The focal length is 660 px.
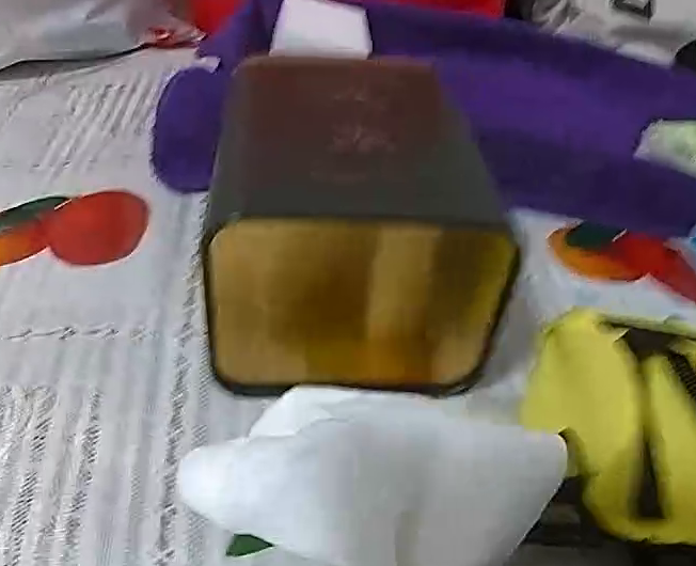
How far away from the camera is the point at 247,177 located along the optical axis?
0.17 meters

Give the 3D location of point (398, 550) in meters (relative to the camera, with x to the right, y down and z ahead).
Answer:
(0.008, 0.044, 0.102)

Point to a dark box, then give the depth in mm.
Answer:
(357, 245), 159 mm

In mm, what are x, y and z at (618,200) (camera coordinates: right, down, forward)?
(123, -44, 287)

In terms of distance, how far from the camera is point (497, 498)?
10.8 cm

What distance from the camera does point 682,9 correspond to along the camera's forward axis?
42.7cm

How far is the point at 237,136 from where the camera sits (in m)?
0.19

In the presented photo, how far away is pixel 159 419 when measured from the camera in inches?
7.00

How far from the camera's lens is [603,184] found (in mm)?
282

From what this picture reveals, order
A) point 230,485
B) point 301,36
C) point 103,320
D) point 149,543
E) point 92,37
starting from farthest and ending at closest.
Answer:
1. point 92,37
2. point 301,36
3. point 103,320
4. point 149,543
5. point 230,485

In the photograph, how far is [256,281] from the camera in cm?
16.4

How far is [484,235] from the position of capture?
0.524 ft

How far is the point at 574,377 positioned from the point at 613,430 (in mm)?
19

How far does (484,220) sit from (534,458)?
0.07 m

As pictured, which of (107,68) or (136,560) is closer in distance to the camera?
(136,560)

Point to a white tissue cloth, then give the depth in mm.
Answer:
(378, 490), 108 mm

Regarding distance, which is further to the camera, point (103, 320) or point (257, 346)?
point (103, 320)

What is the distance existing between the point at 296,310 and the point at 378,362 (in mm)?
31

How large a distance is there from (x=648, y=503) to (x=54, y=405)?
6.62 inches
